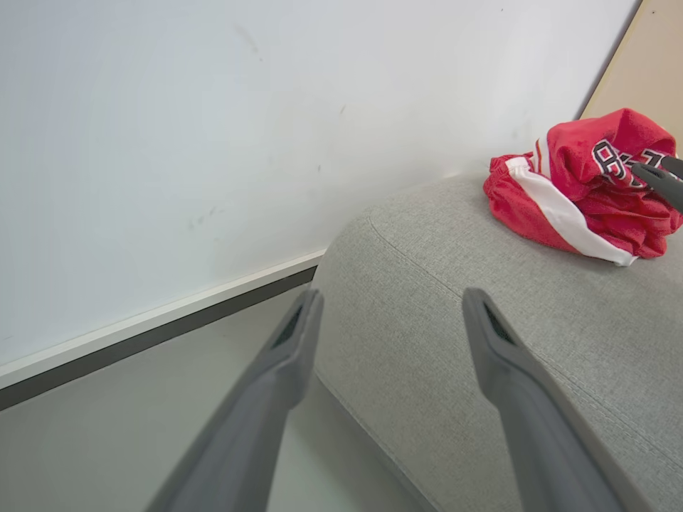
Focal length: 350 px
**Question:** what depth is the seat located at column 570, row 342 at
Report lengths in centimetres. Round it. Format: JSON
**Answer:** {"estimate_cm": 26}

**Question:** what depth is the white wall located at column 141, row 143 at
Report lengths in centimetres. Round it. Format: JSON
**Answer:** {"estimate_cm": 41}

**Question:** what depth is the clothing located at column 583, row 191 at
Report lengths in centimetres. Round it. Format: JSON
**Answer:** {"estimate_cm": 32}

